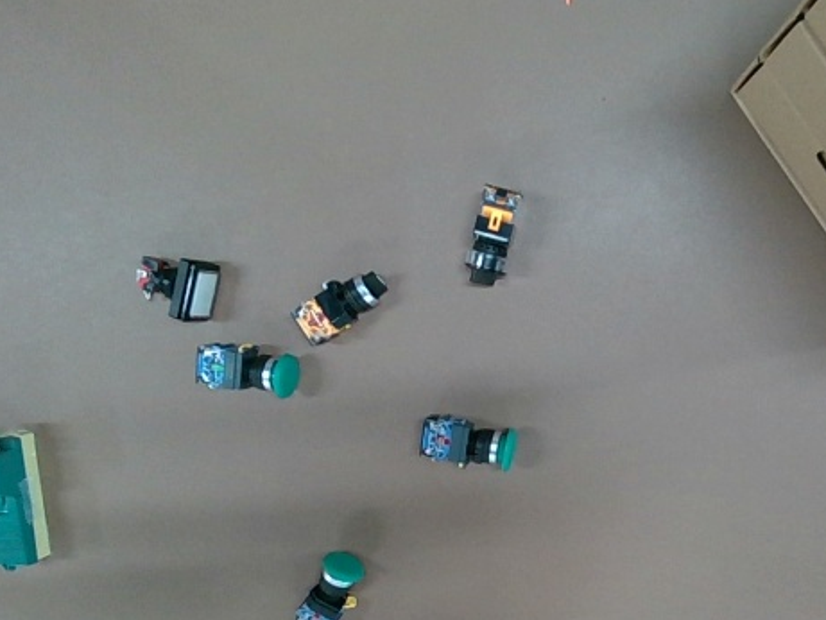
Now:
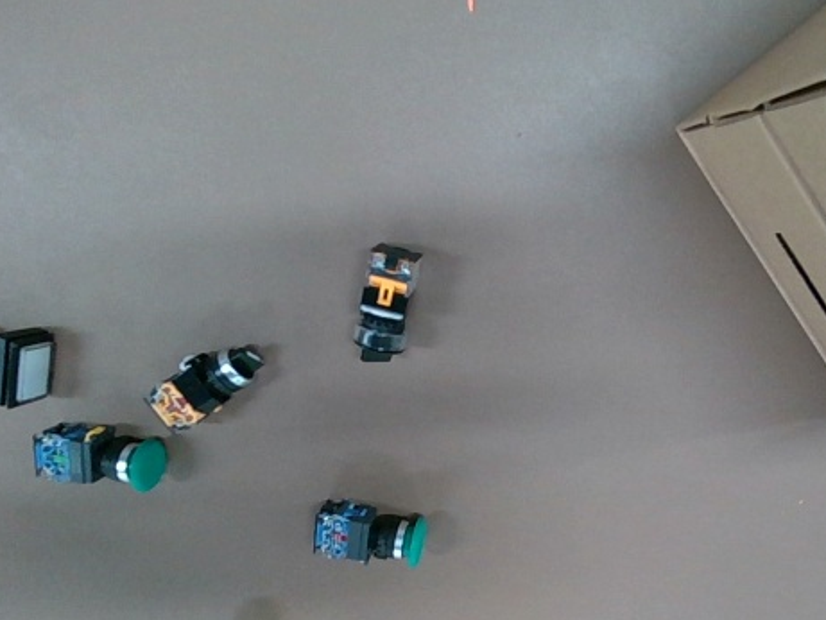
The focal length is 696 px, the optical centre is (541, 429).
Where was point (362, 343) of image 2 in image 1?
[473, 264]
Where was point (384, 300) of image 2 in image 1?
[493, 226]
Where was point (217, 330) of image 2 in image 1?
[352, 261]
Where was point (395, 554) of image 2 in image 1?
[490, 458]
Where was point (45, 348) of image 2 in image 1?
[214, 275]
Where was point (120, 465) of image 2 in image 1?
[265, 373]
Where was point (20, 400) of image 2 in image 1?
[192, 316]
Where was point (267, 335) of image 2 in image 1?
[392, 266]
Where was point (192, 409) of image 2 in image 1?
[328, 323]
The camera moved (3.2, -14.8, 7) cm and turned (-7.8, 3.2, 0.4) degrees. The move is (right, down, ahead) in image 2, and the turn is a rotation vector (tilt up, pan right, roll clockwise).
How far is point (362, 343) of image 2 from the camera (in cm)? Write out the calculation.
Same point in image 1: (473, 264)
Lens distortion: small
Corrected for the turn = (473, 264) rotated by (7.8, -3.2, -0.4) degrees = (428, 159)
Parallax in y = 159 - 343 = -184 px
Pixels from centre = 159 - 429 = -270 px
Depth = (focal length * move down - pixels from centre * move ahead) / parallax = (696 * (-14.8) - (-270) * 7) / (-184) = (-10300.8 - (-1890)) / (-184) = -8410.8 / (-184) = 45.7 cm
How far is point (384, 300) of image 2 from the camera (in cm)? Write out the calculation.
Same point in image 1: (493, 226)
Lens distortion: small
Corrected for the turn = (493, 226) rotated by (7.8, -3.2, -0.4) degrees = (448, 117)
Parallax in y = 117 - 300 = -183 px
Pixels from centre = 117 - 429 = -312 px
Depth = (focal length * move down - pixels from centre * move ahead) / parallax = (696 * (-14.8) - (-312) * 7) / (-183) = (-10300.8 - (-2184)) / (-183) = -8116.8 / (-183) = 44.4 cm
